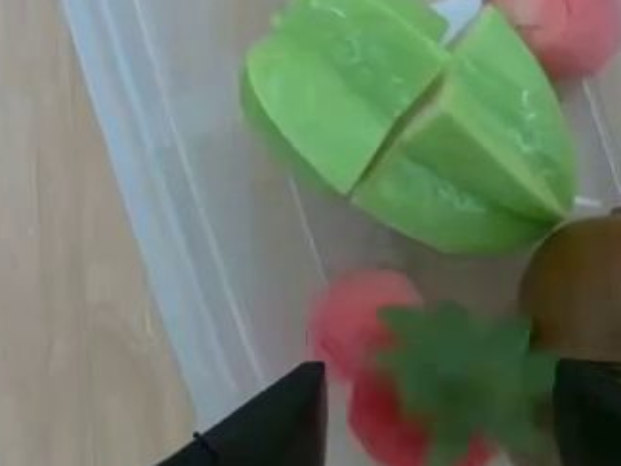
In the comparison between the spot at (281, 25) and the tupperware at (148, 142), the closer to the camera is the spot at (281, 25).
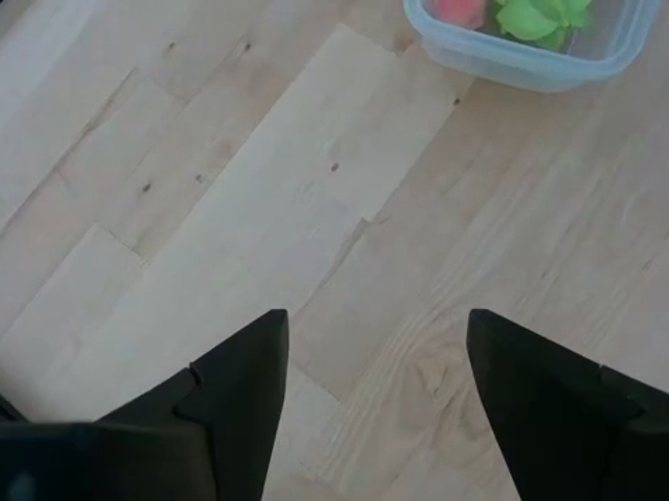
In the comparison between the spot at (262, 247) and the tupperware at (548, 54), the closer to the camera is the tupperware at (548, 54).
